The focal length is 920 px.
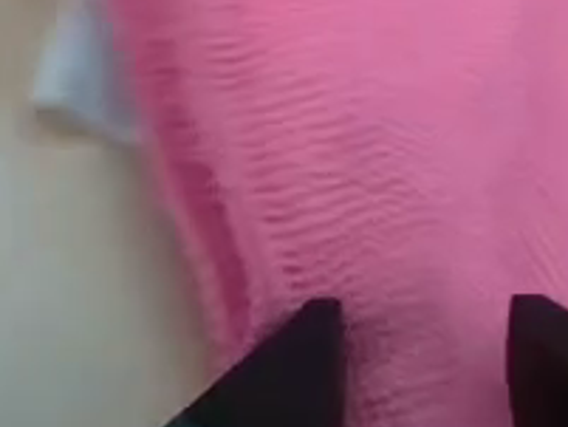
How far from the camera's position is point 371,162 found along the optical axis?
0.405 feet

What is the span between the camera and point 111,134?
11.8 centimetres

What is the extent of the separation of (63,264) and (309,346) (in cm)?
3.4

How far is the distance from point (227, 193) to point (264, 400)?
0.042 meters

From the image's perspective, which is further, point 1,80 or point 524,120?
point 524,120

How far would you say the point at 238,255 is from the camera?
11.4 cm

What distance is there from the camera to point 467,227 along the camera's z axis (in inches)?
4.95

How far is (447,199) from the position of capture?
12.6cm

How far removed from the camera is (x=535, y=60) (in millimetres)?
143

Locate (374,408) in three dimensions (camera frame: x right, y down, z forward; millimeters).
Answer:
(11, 23, 111)

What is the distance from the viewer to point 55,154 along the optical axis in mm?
114

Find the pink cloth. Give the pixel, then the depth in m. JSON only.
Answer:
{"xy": [498, 29], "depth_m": 0.143}

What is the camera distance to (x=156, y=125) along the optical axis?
119mm

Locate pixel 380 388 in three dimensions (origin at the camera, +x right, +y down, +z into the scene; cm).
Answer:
(1.2, 2.1, 11.2)

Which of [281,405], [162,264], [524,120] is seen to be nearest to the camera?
[281,405]

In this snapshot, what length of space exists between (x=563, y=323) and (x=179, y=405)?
0.144 feet

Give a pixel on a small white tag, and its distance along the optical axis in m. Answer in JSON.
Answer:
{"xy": [74, 86], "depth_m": 0.119}

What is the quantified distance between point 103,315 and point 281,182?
0.028 m
